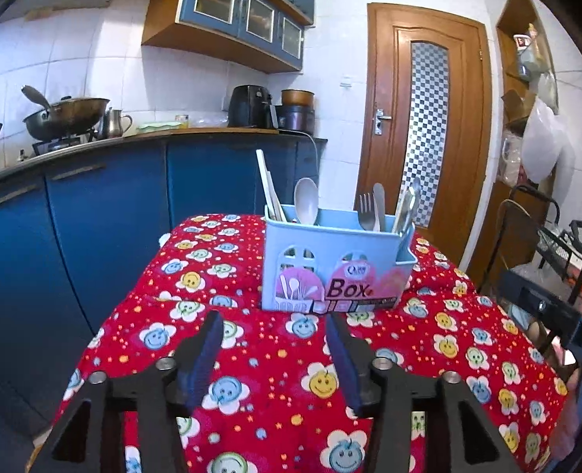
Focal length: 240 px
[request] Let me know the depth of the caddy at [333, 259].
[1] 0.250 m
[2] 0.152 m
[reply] [1]
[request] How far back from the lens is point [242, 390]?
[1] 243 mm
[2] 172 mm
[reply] [2]
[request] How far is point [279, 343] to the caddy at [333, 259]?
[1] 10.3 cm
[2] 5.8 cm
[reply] [1]
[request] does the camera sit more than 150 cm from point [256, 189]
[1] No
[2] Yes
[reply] [1]
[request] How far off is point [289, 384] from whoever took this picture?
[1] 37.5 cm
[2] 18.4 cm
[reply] [2]
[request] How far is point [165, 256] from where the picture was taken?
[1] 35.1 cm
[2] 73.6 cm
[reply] [1]
